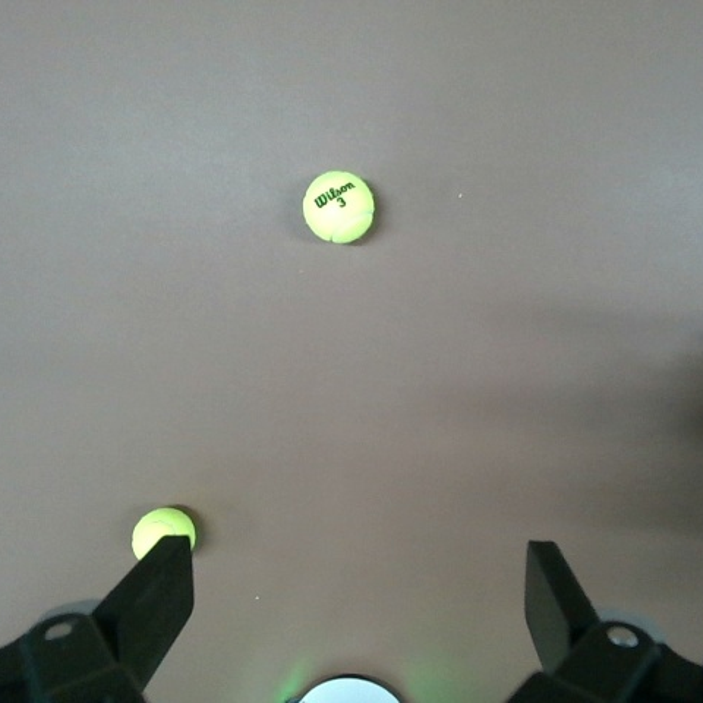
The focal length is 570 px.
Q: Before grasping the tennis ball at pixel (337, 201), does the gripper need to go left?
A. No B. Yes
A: B
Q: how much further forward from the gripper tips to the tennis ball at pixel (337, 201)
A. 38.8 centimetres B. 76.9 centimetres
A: A
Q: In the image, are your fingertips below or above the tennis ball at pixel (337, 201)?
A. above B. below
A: B
